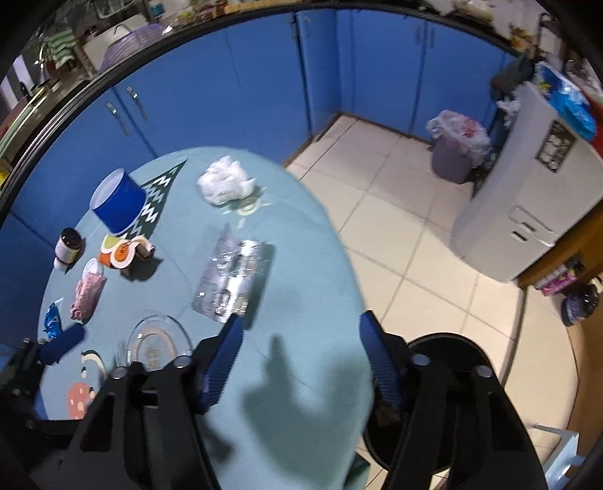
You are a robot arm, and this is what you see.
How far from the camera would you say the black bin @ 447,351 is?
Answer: Around 29 cm.
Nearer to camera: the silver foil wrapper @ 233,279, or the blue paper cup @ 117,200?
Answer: The silver foil wrapper.
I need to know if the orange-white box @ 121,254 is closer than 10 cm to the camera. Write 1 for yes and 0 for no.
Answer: 0
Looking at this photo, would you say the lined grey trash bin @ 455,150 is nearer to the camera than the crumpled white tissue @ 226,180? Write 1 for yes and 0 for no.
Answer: 0
